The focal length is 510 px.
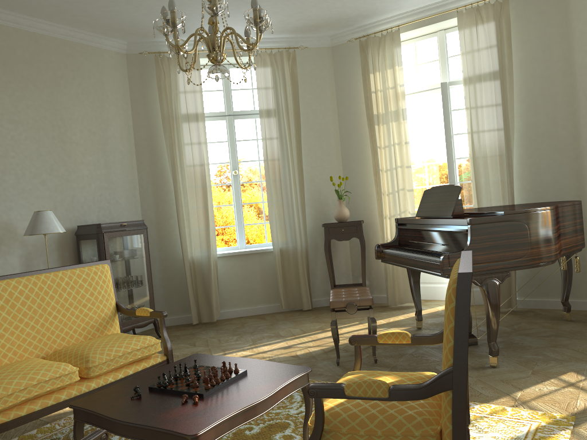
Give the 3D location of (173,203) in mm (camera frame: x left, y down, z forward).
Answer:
(1542, -217, 6528)

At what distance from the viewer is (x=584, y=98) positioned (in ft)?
16.9

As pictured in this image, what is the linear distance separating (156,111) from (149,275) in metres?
2.13

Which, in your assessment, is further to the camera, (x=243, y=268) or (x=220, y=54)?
(x=243, y=268)

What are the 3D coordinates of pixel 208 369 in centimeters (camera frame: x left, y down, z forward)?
(47, 82, 279)

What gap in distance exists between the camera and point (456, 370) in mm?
1697

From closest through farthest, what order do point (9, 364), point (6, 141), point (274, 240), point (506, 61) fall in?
point (9, 364) → point (6, 141) → point (506, 61) → point (274, 240)

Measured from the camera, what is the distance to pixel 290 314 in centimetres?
652

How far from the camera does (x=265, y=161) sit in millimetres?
6559

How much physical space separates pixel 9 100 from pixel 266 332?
363cm

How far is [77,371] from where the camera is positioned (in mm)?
3005

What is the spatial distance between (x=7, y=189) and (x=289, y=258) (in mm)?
3319

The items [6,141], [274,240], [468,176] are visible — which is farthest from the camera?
[274,240]

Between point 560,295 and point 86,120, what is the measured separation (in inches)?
223

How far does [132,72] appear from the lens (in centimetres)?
643

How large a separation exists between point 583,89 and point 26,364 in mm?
5456

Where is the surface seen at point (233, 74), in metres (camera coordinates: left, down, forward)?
(0.83, -2.00, 6.97)

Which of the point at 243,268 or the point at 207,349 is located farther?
the point at 243,268

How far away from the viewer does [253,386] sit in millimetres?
2505

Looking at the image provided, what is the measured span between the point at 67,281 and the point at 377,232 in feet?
13.6

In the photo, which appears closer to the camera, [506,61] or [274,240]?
[506,61]

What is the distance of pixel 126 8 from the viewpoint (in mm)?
5338

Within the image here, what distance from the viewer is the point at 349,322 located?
19.0 feet
